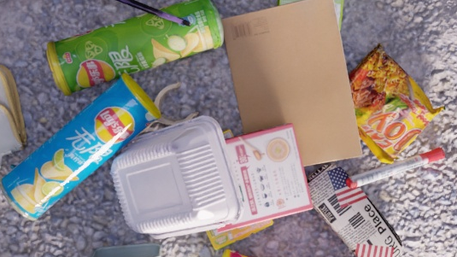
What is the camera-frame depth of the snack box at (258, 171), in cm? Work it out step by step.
Opposite edges: (216, 229), (311, 205)
Actual size across the line of sight ≈ 12.5 cm
Size in the image = √((311 − 216)² + (229 − 205)²) = 98 px
Focal length ≈ 780 px
Depth = focal length × actual size ÷ size in the image = 780 × 12.5 ÷ 98 = 99.5 cm
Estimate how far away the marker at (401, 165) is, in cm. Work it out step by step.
Opposite edges: (346, 184), (444, 152)
Actual size across the line of sight ≈ 13.6 cm
Size in the image = √((444 − 346)² + (184 − 152)²) = 103 px
Depth = focal length × actual size ÷ size in the image = 780 × 13.6 ÷ 103 = 103.0 cm
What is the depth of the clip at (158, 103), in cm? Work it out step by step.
Opposite edges: (141, 132), (198, 113)
Actual size across the line of sight ≈ 7.8 cm
Size in the image = √((198 − 141)² + (132 − 113)²) = 60 px
Depth = focal length × actual size ÷ size in the image = 780 × 7.8 ÷ 60 = 101.4 cm
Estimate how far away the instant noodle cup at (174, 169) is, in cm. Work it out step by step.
Opposite edges: (117, 197), (229, 168)
Actual size across the line of sight ≈ 14.3 cm
Size in the image = √((229 − 117)² + (197 − 168)²) = 116 px
Depth = focal length × actual size ÷ size in the image = 780 × 14.3 ÷ 116 = 96.2 cm
